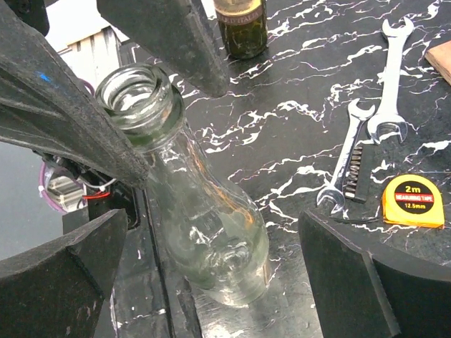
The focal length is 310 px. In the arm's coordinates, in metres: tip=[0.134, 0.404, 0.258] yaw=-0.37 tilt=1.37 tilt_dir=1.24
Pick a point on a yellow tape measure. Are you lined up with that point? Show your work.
Yellow tape measure: at (412, 203)
Where the gripper would land if lowered straight down: (249, 287)
Offset right in the image ≈ 0.187 m
Offset up in the image ≈ 0.075 m
Image right, in the arm's axes = (cos(yaw), sin(yaw)) = (cos(-0.37), sin(-0.37)) = (0.932, -0.362)
Image up, in the arm's axes = (-sin(yaw), cos(yaw)) = (0.362, 0.932)
Move = offset right × image right + offset up × image up = 0.187 × (0.932, -0.362) + 0.075 × (0.362, 0.932) = (0.201, 0.002) m
Goal = tip + move = (0.134, 0.404) + (0.201, 0.002) = (0.335, 0.406) m
Length of the move = √(0.201² + 0.002²) = 0.201 m
Lined up (within 0.02 m)? 0.201 ≥ 0.02, so no
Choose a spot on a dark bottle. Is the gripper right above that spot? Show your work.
Dark bottle: at (243, 34)
Where the gripper would land if lowered straight down: (249, 287)
Offset right in the image ≈ 0.021 m
Offset up in the image ≈ 0.345 m
Image right, in the arm's axes = (cos(yaw), sin(yaw)) = (cos(-0.37), sin(-0.37)) = (0.932, -0.362)
Image up, in the arm's axes = (-sin(yaw), cos(yaw)) = (0.362, 0.932)
Move = offset right × image right + offset up × image up = 0.021 × (0.932, -0.362) + 0.345 × (0.362, 0.932) = (0.144, 0.314) m
Goal = tip + move = (0.134, 0.404) + (0.144, 0.314) = (0.278, 0.718) m
Length of the move = √(0.144² + 0.314²) = 0.345 m
Lined up (within 0.02 m)? 0.345 ≥ 0.02, so no
